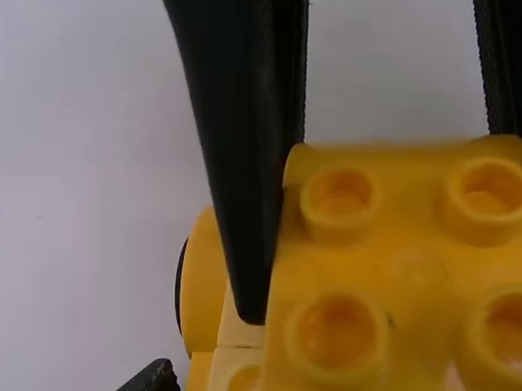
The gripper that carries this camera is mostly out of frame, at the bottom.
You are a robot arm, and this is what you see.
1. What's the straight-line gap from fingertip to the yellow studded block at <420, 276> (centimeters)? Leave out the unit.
5
